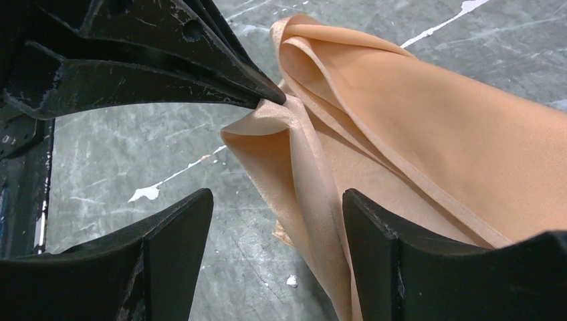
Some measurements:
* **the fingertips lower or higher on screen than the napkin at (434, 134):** lower
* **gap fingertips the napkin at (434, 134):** 100 mm
